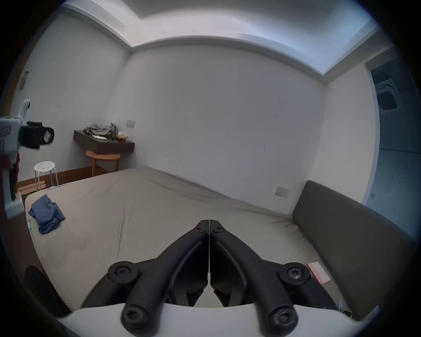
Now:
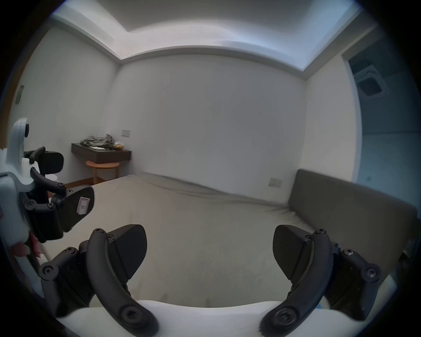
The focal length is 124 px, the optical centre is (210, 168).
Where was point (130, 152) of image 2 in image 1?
[133, 144]
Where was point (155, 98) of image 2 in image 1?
[164, 90]
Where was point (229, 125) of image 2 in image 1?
[240, 126]
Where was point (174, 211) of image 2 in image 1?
[172, 216]
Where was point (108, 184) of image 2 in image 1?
[106, 177]
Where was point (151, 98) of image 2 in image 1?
[160, 89]
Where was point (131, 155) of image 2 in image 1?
[134, 147]
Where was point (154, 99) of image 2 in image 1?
[162, 91]
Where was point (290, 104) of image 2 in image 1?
[307, 111]
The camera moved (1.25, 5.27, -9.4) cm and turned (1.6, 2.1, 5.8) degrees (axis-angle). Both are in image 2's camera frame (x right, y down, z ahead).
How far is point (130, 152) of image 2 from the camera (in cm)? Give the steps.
Same point in image 1: (133, 144)
Lens distortion: too large to triangulate
Estimated depth ≈ 157.1 cm
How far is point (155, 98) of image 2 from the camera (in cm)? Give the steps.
Same point in image 1: (164, 90)
Lens distortion: too large to triangulate
Estimated depth ≈ 144.7 cm
